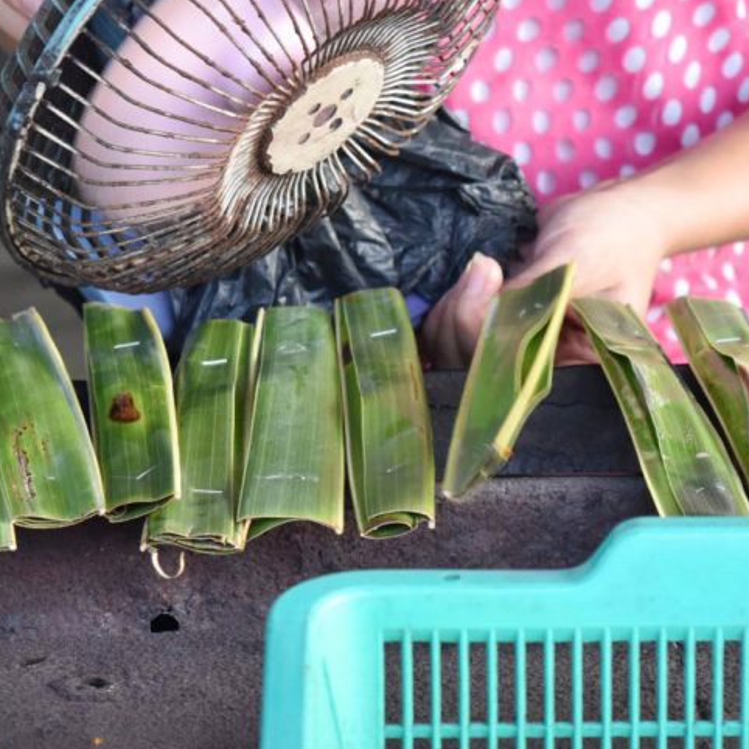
The depth of the black plastic bag is one hundred three centimetres.
